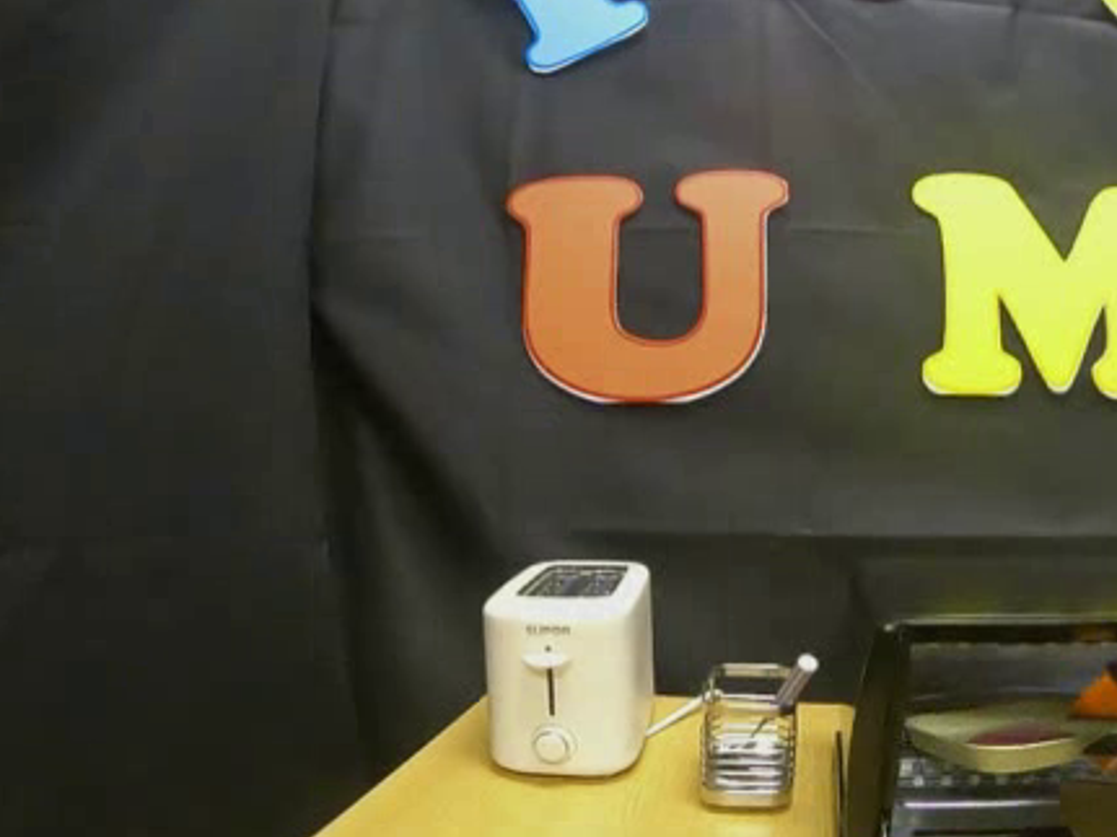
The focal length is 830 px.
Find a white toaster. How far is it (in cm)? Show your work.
Pixel: (566, 623)
Edge pixels: (485, 672), (651, 665)
Apparent span = sqrt((651 - 485)**2 + (672 - 665)**2) = 166 px
Real span ~ 12.5 cm
Depth = focal length * real span / apparent span = 830 * 12.5 / 166 = 62.5 cm
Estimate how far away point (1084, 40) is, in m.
0.770
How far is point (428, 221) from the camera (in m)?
0.823
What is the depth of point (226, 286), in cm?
69.8
